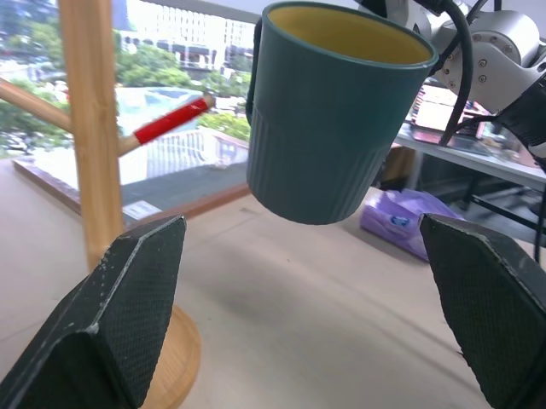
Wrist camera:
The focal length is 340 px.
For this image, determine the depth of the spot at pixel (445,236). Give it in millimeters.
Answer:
about 86 mm
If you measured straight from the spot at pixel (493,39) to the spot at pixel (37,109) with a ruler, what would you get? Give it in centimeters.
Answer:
about 30.1 cm
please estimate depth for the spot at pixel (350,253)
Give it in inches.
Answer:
about 19.0 in
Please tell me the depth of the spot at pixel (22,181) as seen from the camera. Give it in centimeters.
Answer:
about 53.5 cm
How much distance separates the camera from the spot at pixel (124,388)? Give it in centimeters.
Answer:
about 6.2 cm
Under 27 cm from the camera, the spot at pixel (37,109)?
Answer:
yep
